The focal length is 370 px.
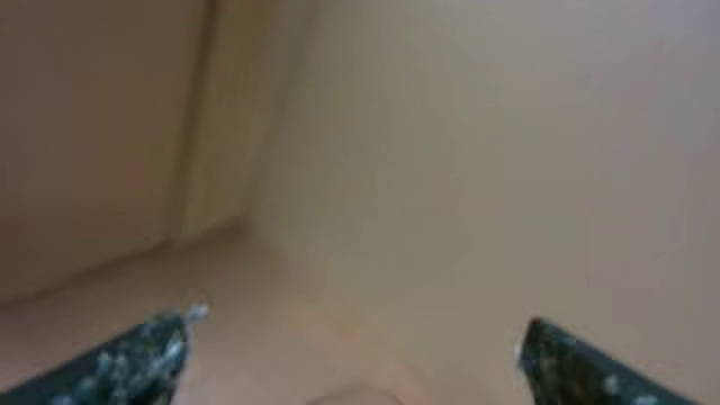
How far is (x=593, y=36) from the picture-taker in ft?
0.848

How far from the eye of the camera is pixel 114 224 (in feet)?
1.166

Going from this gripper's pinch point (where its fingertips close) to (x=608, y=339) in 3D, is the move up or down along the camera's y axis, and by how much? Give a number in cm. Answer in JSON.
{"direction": "down", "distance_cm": 8.1}

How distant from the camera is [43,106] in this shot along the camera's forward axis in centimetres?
25.2

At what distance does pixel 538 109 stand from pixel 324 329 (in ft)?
1.183

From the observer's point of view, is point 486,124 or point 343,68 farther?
point 343,68

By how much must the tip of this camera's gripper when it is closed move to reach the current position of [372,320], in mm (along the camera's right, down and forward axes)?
(15, 106, 340)

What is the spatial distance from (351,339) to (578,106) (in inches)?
14.05

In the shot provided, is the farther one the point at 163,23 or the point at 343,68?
the point at 343,68

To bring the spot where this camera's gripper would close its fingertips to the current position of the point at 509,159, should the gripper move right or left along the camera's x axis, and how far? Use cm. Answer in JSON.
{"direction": "right", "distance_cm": 12.7}

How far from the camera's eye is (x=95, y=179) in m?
0.314

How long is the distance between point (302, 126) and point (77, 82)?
8.28 inches

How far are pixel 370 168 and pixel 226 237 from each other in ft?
0.800

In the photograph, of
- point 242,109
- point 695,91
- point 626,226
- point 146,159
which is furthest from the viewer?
point 242,109

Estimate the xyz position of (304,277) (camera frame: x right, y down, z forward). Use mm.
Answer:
(-74, 97, 479)

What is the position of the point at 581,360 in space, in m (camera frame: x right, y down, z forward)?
(0.044, 0.031, 0.072)

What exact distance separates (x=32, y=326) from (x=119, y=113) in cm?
23.1

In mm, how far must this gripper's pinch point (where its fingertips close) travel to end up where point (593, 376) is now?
52

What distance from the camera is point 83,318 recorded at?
0.372 m

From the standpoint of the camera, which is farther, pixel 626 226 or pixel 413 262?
pixel 413 262

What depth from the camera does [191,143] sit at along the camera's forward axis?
371mm

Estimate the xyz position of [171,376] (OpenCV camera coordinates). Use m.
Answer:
(-0.046, 0.042, 0.087)

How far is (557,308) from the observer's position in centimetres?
32.2

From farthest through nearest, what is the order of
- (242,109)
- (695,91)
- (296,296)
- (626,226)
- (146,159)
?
1. (296,296)
2. (242,109)
3. (146,159)
4. (626,226)
5. (695,91)

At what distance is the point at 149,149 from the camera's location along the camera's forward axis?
13.32 inches

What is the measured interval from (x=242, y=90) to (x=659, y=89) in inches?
14.07

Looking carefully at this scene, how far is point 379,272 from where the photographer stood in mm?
414
